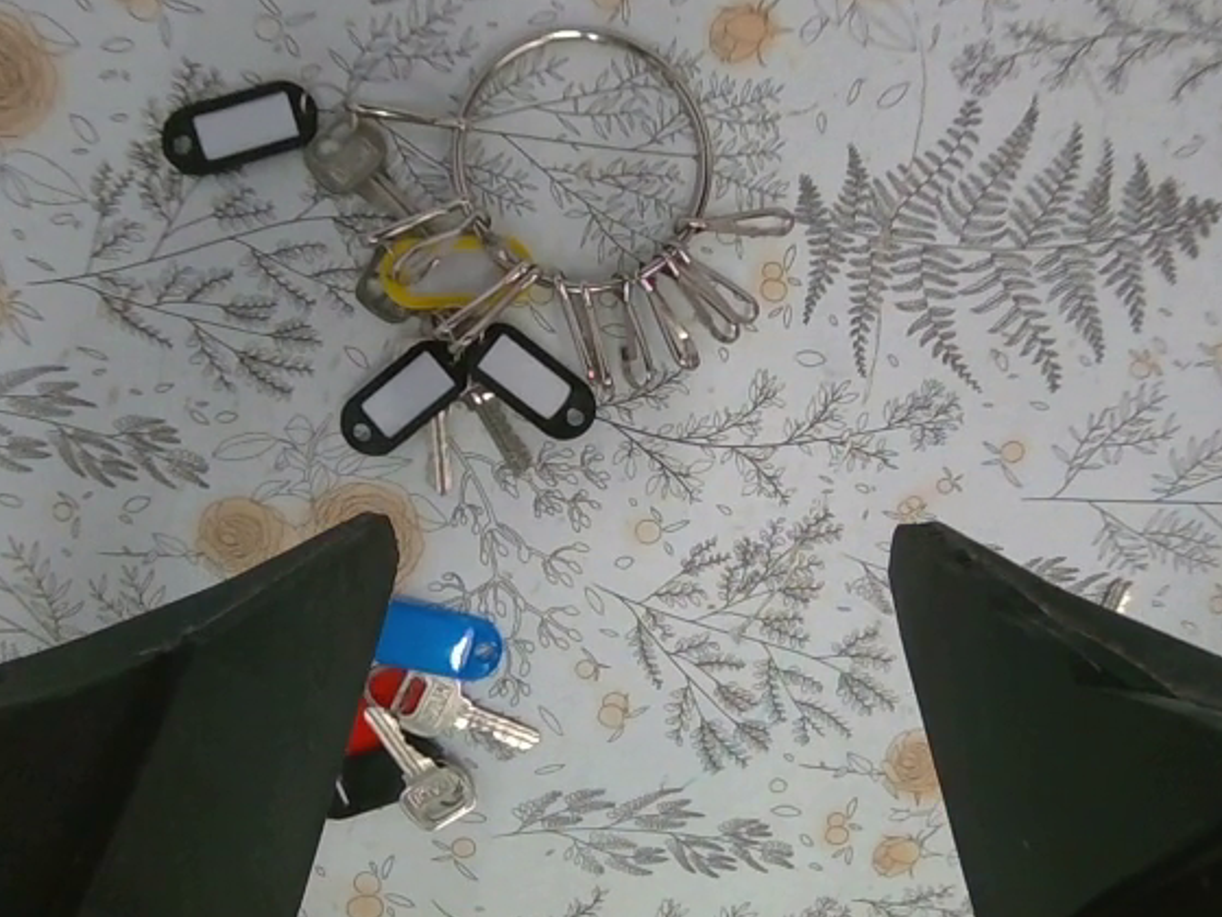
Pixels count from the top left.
Looking at the black tag at [221, 134], how wide is it? Reply in plain English.
2.1 cm or so.
Determine the length of the black tag at [221, 134]. Reply in plain English.
around 4.9 cm
Let me know the depth of the black tag at [221, 134]. Reply in plain English.
Its depth is about 26.3 cm.
